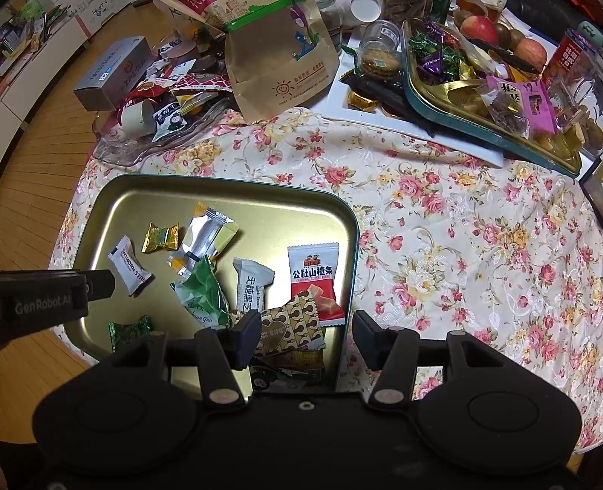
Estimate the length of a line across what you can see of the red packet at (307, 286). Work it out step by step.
True size ≈ 3.7 cm
Opposite edges: (291, 288), (333, 284)
Size in pixels = sqrt((333 - 291)^2 + (288 - 284)^2) = 42 px
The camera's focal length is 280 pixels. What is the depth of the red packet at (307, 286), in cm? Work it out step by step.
Depth = focal length * true size / size in pixels = 280 * 3.7 / 42 = 24.7 cm
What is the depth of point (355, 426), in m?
0.048
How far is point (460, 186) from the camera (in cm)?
27.1
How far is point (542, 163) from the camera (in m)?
0.249
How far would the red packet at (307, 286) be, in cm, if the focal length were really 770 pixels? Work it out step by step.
Depth = focal length * true size / size in pixels = 770 * 3.7 / 42 = 67.8 cm
